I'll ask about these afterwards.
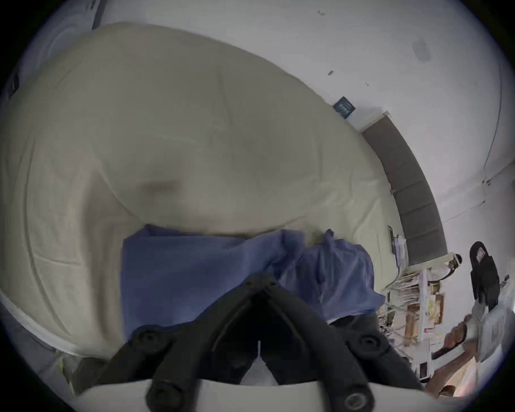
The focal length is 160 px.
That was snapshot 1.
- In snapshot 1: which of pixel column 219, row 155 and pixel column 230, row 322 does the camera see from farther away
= pixel column 219, row 155
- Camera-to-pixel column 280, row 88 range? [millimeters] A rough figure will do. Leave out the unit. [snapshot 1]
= 477
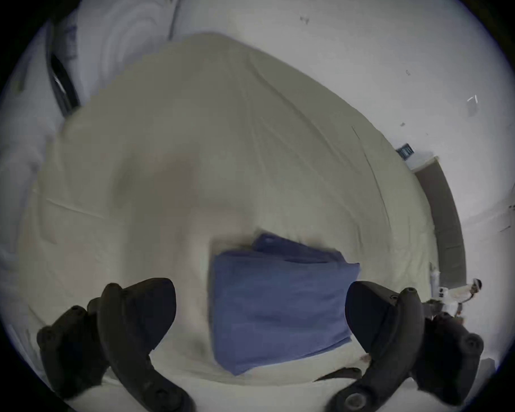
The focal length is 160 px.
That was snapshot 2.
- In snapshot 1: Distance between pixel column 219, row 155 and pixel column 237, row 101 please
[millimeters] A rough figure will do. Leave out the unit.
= 173
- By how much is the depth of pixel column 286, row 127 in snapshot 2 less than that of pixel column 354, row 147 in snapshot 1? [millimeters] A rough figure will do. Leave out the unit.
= 342
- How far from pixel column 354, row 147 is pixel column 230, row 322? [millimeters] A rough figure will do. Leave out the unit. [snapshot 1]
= 889
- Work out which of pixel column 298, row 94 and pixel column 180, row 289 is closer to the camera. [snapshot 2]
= pixel column 180, row 289
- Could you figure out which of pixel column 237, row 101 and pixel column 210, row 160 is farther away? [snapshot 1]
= pixel column 237, row 101
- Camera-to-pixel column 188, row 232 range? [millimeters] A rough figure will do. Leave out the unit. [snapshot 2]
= 197
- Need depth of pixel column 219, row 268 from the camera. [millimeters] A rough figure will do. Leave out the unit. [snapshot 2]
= 193
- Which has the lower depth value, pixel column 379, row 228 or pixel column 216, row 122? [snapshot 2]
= pixel column 216, row 122
